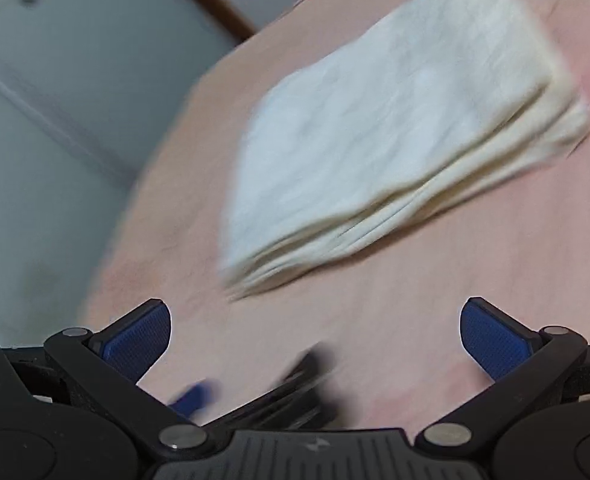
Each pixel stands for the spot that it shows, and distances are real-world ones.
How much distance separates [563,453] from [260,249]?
0.26 m

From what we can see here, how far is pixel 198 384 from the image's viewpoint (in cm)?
33.0

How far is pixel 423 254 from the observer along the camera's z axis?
0.25 meters

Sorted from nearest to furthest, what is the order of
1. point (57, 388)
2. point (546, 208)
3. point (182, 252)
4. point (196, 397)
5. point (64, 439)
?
point (64, 439)
point (57, 388)
point (546, 208)
point (196, 397)
point (182, 252)

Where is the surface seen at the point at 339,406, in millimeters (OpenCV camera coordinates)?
(23, 91, 234)

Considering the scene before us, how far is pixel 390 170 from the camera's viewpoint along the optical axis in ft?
0.83

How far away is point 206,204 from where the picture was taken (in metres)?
0.50

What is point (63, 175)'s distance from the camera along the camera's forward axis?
3.072ft

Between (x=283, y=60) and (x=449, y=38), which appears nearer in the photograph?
(x=449, y=38)

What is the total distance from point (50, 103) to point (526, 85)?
3.552 feet

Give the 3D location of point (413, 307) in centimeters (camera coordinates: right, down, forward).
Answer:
(6.3, 3.7, 23.4)

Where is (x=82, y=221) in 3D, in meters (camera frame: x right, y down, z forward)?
(-0.480, -0.033, 0.944)

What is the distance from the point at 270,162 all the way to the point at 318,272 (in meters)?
0.12

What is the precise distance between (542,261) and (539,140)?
0.07 metres

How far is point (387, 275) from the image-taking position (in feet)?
0.85

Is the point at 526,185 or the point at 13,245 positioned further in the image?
the point at 13,245

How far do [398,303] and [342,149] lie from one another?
0.424ft

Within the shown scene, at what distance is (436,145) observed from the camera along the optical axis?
0.783 ft

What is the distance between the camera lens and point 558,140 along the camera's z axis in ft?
0.67

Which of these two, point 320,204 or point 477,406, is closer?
point 477,406

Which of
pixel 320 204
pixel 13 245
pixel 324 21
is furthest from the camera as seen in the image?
pixel 13 245

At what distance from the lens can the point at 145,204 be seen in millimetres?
635

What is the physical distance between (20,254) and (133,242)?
41.2cm
